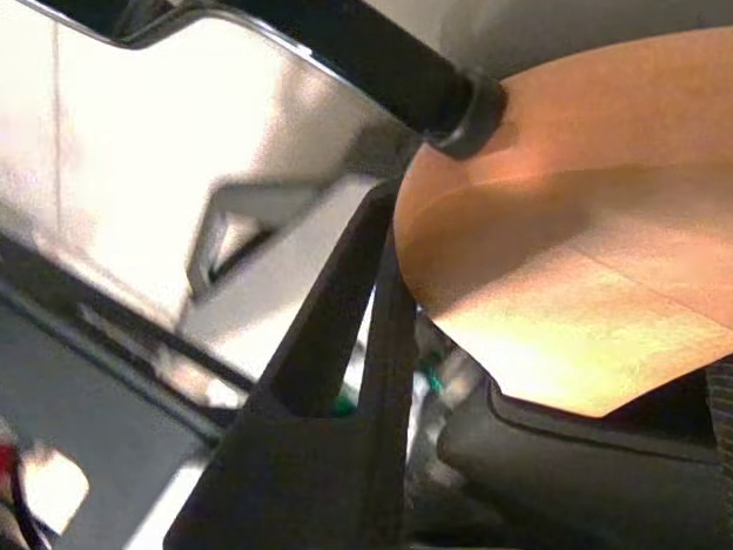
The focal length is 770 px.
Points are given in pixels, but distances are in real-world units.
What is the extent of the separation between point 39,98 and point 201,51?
35.2cm

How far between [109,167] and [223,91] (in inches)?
12.26

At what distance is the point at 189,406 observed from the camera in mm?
293

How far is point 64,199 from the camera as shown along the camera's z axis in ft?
4.233

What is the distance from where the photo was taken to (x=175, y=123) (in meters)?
1.017

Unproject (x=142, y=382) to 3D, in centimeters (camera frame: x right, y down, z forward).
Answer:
(-7.8, 3.8, 29.1)

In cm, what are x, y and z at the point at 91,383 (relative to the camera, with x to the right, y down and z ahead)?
(-9.7, 3.8, 29.5)

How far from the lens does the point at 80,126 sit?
1.126 m

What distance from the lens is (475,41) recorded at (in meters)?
0.692

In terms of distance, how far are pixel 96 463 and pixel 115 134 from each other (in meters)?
0.869

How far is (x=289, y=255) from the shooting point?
568 millimetres

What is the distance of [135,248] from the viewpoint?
128.1 centimetres

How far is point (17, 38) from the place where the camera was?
1.064 metres

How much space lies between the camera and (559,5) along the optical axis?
1.985ft

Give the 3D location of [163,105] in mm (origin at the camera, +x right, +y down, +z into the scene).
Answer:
(-251, -215, 1002)

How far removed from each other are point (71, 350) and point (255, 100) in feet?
2.157
